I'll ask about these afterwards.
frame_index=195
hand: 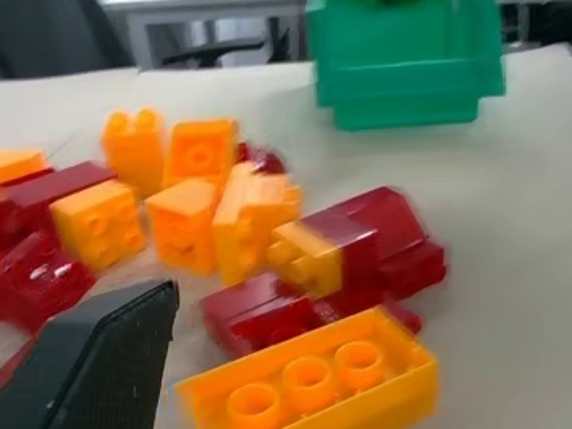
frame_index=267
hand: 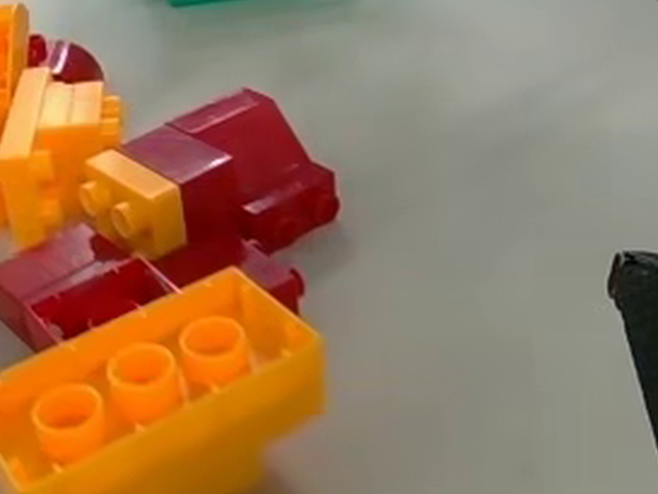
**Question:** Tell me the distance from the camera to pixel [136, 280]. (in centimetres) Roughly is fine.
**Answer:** 23cm.

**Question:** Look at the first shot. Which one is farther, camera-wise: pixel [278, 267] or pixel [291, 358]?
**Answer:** Pixel [278, 267].

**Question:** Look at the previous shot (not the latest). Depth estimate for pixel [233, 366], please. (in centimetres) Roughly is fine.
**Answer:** 17cm.

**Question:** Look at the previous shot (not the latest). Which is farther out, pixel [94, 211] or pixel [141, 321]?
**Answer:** Pixel [94, 211].

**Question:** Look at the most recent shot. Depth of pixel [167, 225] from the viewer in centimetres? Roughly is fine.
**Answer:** 24cm.

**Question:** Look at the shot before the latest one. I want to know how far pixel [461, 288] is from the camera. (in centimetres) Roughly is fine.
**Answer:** 26cm.

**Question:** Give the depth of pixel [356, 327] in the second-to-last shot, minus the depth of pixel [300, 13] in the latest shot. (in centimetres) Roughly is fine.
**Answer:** -25cm.

